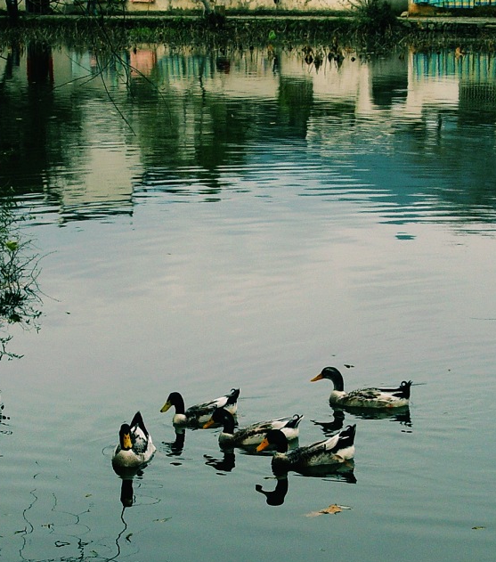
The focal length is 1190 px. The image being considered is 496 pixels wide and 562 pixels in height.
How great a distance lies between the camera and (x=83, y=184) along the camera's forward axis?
55.4 feet

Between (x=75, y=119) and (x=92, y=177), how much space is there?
241 inches

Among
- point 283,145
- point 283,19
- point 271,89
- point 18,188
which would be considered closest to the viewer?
point 18,188

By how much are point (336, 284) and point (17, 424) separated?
4.08 metres

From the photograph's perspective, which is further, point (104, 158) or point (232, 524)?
point (104, 158)

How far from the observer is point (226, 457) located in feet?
26.6

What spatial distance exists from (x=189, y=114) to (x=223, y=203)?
8.77 meters

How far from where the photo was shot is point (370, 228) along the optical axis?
13.7m

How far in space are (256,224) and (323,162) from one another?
457 centimetres

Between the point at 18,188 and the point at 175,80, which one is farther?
the point at 175,80

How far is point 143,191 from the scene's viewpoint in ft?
53.6

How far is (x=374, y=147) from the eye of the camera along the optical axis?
768 inches

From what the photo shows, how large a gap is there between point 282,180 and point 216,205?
6.49 feet

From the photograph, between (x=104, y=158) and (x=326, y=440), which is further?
(x=104, y=158)

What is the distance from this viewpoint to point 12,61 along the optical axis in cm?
3498

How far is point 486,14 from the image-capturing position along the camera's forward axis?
3746 cm

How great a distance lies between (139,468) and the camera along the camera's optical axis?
7.70 m

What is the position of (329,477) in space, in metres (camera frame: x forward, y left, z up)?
(7.51, -0.51, -1.25)

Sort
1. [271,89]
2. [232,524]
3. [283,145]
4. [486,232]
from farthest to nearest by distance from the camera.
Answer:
[271,89]
[283,145]
[486,232]
[232,524]

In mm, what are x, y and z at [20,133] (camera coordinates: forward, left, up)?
(21336, 4069, 2649)

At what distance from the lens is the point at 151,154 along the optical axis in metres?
19.4

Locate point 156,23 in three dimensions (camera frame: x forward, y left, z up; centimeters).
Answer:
(4068, 313, 880)

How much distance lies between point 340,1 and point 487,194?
1066 inches
